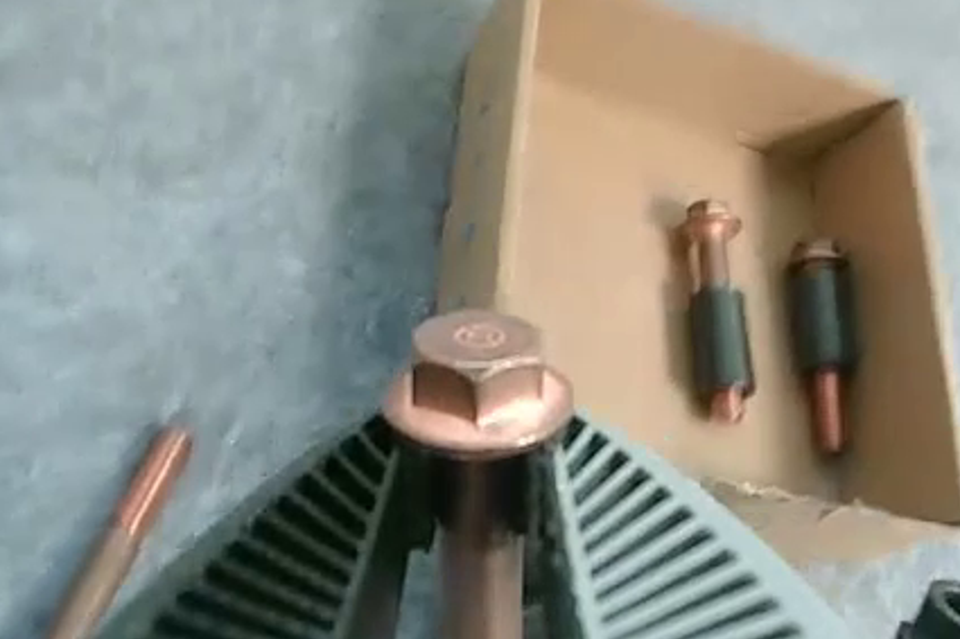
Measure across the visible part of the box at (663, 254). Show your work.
Physical size ≈ 16.7 cm
Opposite edges: (453, 169), (951, 371)
Size in pixels = √((951 - 453)² + (371 - 169)²) = 537 px
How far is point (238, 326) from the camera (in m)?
0.278
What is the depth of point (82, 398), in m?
0.254
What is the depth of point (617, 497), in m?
0.106
